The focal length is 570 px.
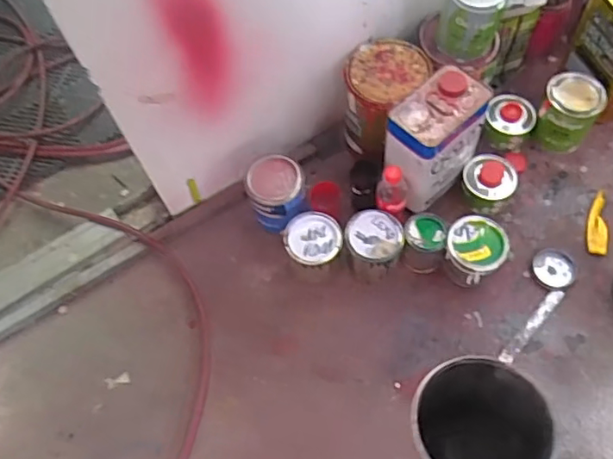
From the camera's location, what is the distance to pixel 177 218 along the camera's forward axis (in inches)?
46.53

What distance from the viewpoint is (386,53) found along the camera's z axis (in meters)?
1.10

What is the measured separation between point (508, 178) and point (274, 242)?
478 mm

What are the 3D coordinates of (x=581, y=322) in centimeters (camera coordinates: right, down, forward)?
(49.9, 16.9, 104.3)

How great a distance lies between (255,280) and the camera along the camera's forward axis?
1122 mm

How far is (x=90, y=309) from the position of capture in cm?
112.1

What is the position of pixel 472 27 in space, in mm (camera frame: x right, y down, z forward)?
(299, -364, 1015)

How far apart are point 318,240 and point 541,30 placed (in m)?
0.73

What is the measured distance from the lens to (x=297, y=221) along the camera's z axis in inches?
41.23

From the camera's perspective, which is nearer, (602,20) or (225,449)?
(225,449)

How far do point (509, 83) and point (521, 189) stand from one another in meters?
0.29

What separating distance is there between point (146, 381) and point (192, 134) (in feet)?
1.49

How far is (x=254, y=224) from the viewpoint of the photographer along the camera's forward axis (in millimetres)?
1173

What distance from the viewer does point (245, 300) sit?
1099mm

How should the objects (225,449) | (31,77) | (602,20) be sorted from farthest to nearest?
1. (31,77)
2. (602,20)
3. (225,449)

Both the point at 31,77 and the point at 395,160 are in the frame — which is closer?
the point at 395,160

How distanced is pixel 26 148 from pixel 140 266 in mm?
460

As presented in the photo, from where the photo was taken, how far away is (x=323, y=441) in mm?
988

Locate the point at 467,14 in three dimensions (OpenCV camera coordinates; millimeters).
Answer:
(283, -379, 990)

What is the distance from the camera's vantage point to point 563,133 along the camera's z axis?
3.770ft

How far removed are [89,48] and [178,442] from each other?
25.90 inches

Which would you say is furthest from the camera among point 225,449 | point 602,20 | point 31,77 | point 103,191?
point 31,77

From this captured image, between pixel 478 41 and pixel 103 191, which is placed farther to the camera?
pixel 103 191
